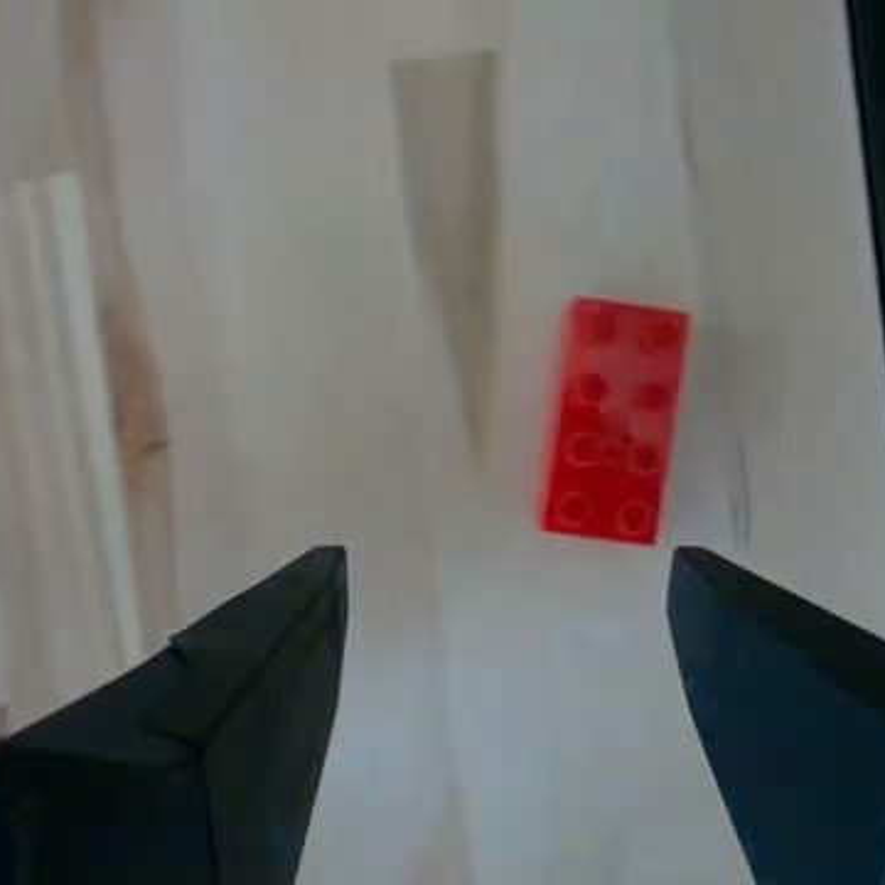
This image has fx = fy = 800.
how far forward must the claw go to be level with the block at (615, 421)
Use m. The block at (615, 421): 0.106 metres.
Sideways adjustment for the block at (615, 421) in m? Maybe 0.034 metres to the right.
